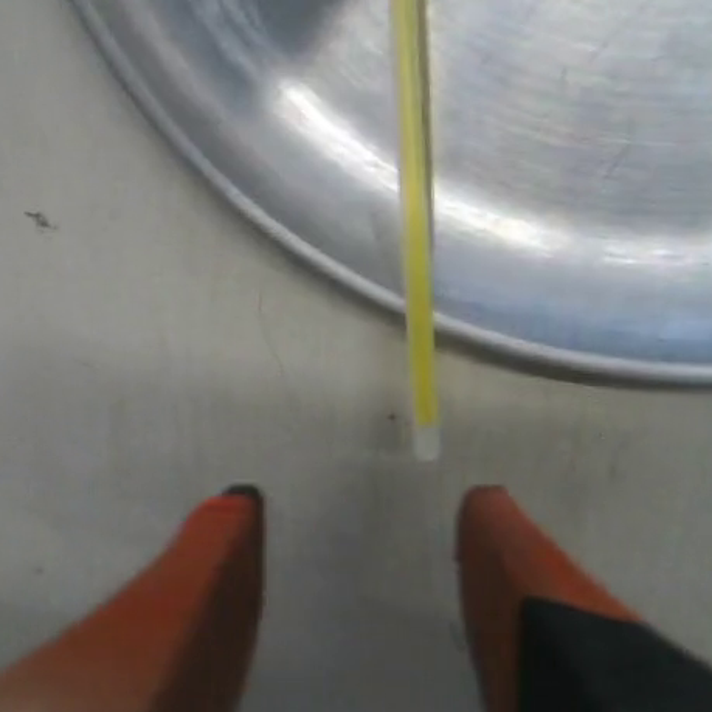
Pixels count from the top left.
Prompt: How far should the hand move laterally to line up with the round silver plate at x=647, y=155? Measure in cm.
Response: 5.2 cm to the right

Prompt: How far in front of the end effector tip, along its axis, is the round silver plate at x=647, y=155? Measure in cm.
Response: About 4.3 cm

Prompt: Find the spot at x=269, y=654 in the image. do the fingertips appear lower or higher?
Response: Higher

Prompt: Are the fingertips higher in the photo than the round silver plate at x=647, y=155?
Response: No

